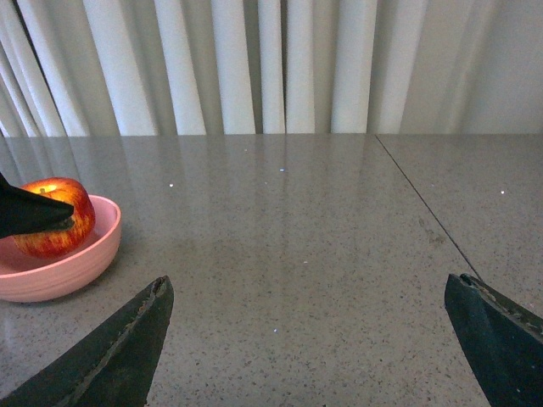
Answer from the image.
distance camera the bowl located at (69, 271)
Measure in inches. 10.4 inches
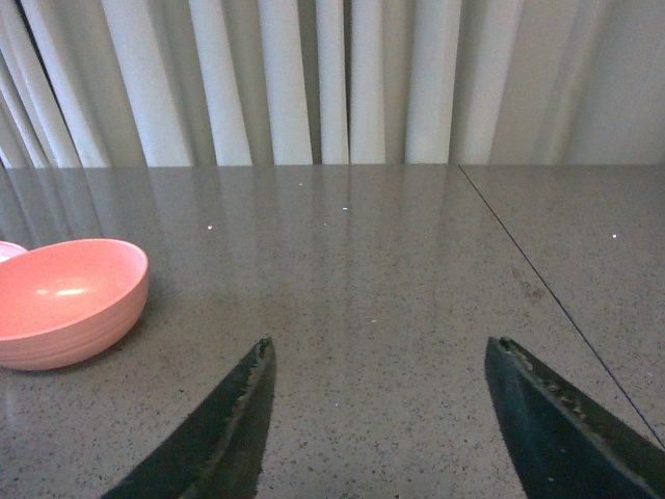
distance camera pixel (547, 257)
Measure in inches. 17.0 inches
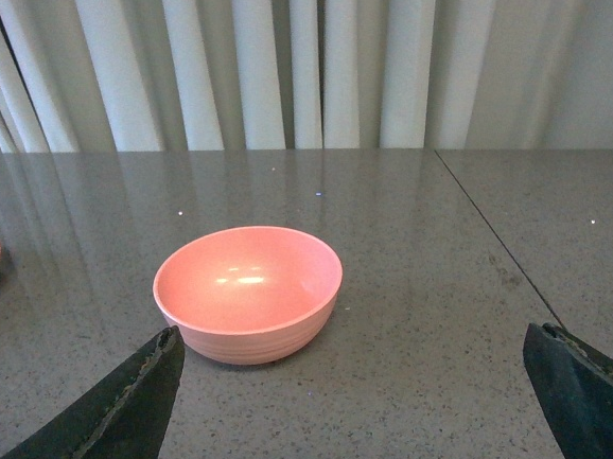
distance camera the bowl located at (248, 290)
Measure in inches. 14.4 inches
